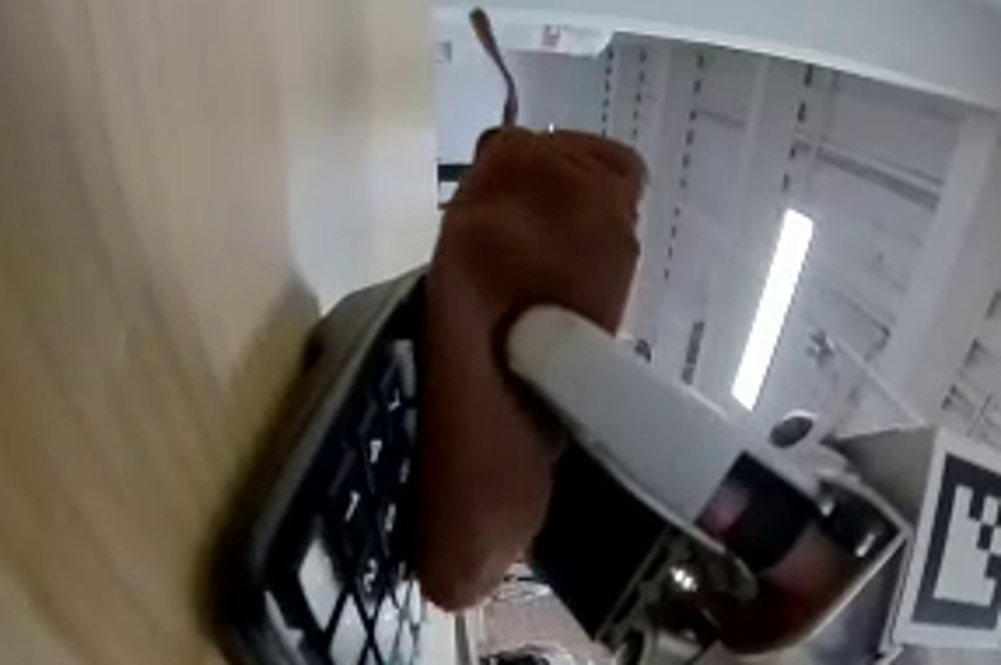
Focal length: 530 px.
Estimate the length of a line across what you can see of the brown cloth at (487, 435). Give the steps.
Actual span ≈ 15.6 cm
Edge pixels: (442, 607), (569, 133)
Span in pixels = √((569 − 442)² + (607 − 133)²) = 491 px
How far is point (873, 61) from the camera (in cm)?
106.8
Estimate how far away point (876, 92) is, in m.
2.33
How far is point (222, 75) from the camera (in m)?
0.08
